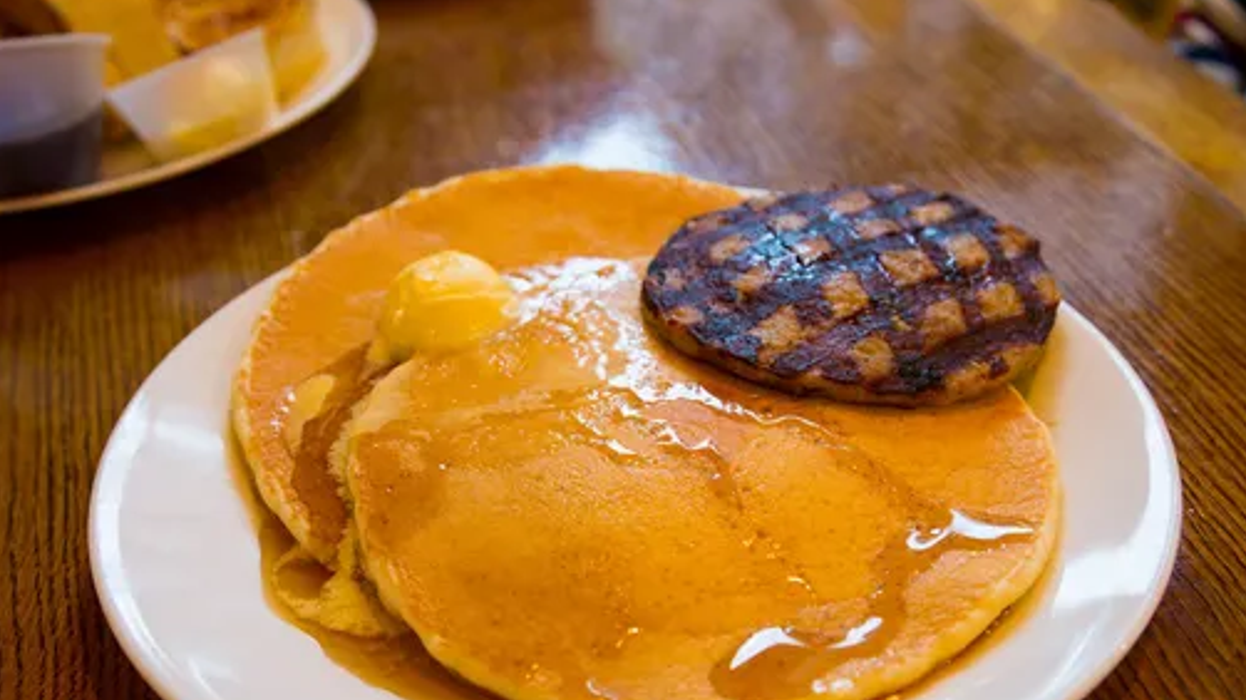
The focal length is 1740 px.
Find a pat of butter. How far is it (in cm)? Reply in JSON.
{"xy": [443, 306], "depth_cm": 44.6}
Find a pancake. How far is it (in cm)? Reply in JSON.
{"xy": [683, 522], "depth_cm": 39.2}
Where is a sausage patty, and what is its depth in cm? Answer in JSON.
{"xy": [857, 294], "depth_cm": 44.6}
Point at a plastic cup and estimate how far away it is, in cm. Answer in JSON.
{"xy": [8, 112], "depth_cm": 57.0}
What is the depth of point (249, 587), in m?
0.397
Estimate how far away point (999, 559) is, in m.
0.388
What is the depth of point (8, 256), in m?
0.573
